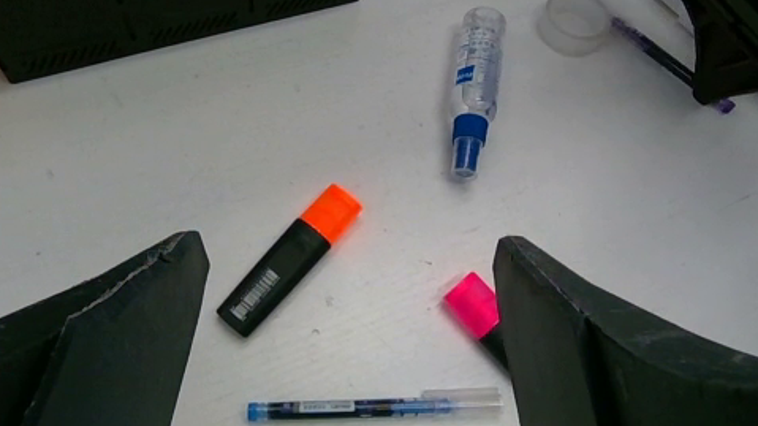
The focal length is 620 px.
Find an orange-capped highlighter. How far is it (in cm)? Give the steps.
Position in the image: (288, 260)
Edges: (228, 325), (352, 194)
Apparent size = √((352 − 228)² + (325 − 194)²) = 180 px
Real size ≈ 10.6 cm
Depth = focal length × real size ÷ apparent size = 620 × 10.6 ÷ 180 = 36.5 cm
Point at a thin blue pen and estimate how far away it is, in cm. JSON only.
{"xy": [374, 406], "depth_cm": 33.8}
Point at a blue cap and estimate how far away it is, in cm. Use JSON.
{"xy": [470, 129], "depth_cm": 40.4}
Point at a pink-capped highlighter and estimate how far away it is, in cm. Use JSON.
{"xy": [470, 303], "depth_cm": 36.1}
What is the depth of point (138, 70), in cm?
42.5
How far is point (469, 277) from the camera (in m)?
0.369
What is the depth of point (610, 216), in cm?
41.4
